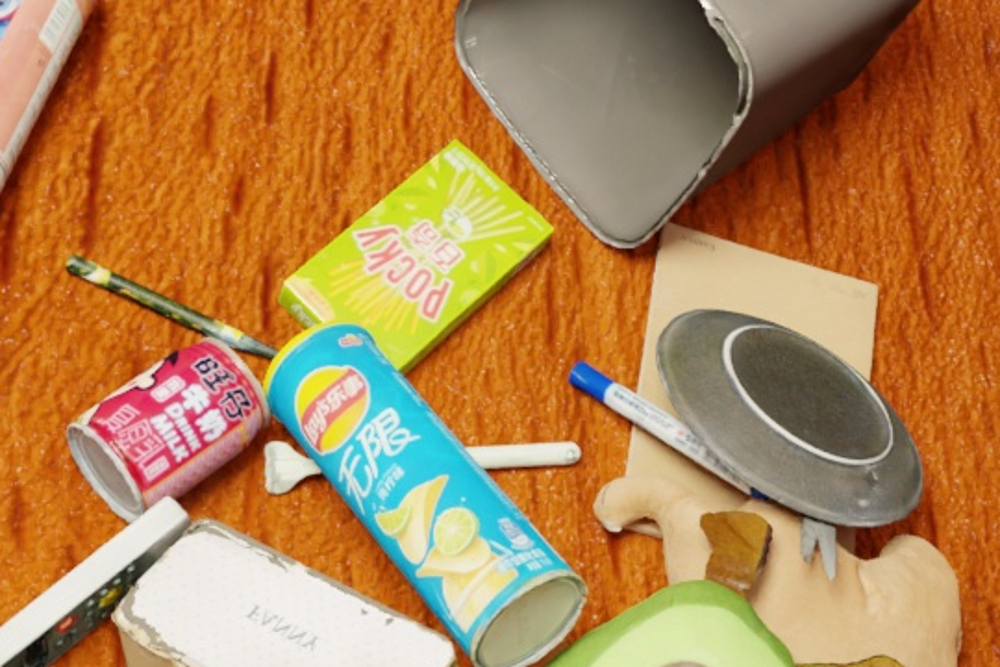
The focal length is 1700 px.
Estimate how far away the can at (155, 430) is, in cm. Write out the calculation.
Edge pixels: (90, 483), (250, 369)
Real size ≈ 10.7 cm
Size in pixels = sqrt((250 - 90)^2 + (483 - 369)^2) = 196 px
Depth = focal length * real size / size in pixels = 1700 * 10.7 / 196 = 92.8 cm
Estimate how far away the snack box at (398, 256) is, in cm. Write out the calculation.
Edge pixels: (303, 325), (482, 161)
Real size ≈ 14.6 cm
Size in pixels = sqrt((482 - 303)^2 + (325 - 161)^2) = 243 px
Depth = focal length * real size / size in pixels = 1700 * 14.6 / 243 = 102.1 cm
